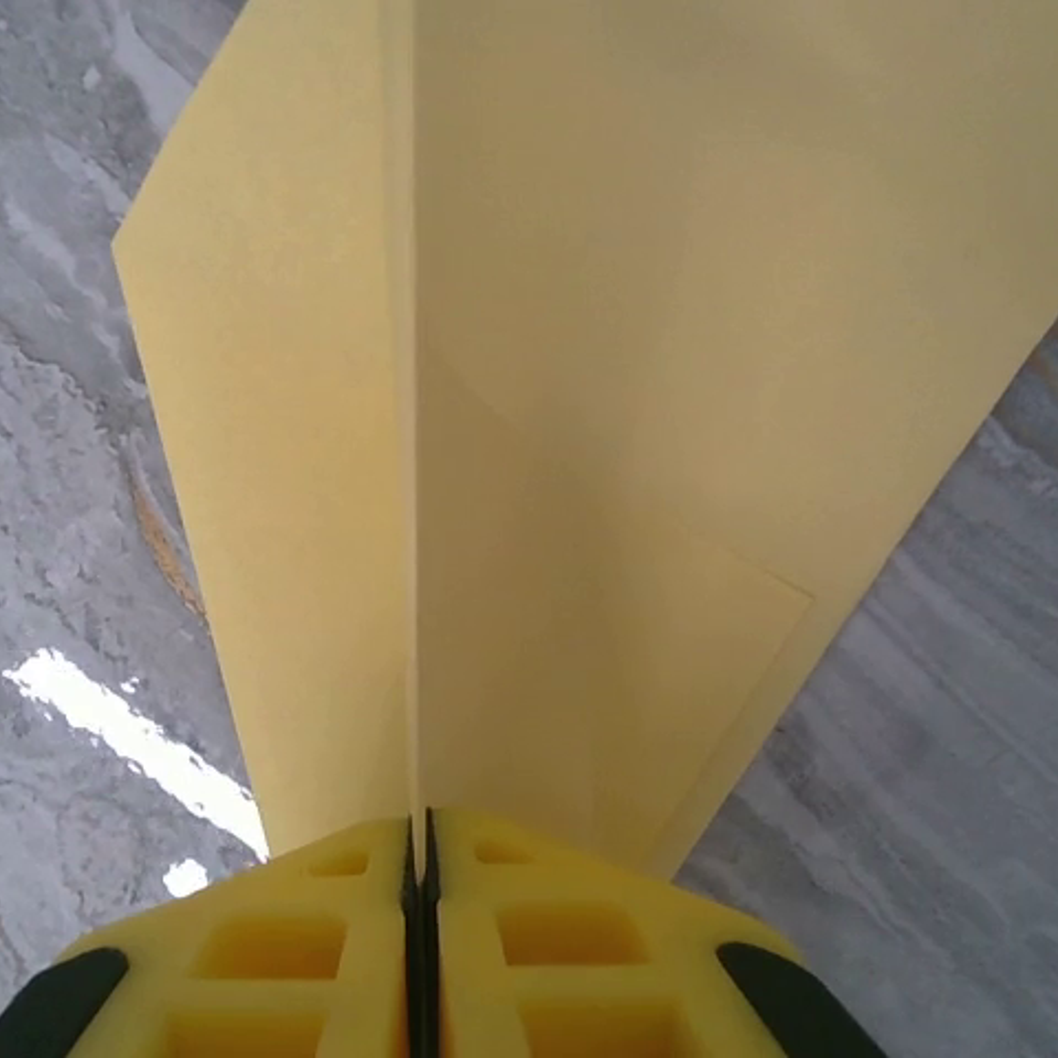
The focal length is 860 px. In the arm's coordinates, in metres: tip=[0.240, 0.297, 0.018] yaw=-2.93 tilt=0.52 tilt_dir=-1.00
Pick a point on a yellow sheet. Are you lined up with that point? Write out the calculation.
Yellow sheet: pixel (697, 274)
Spot straight below the gripper: (430, 842)
Error right in the picture ~ 0.030 m
Error up in the picture ~ 0.061 m
Picture right, in the arm's axes = (cos(yaw), sin(yaw)) = (cos(-2.93), sin(-2.93)) = (-0.978, -0.210)
Picture up, in the arm's axes = (-sin(yaw), cos(yaw)) = (0.210, -0.978)
Move = error right * picture right + error up * picture up = 0.030 * (-0.978, -0.210) + 0.061 * (0.210, -0.978) = (-0.017, -0.066) m
New position = tip + move = (0.240, 0.297) + (-0.017, -0.066) = (0.223, 0.231) m
Distance to move = sqrt((-0.017)**2 + (-0.066)**2) = 0.068 m
Lined up (within 0.02 m)? 0.068 >= 0.02, so no
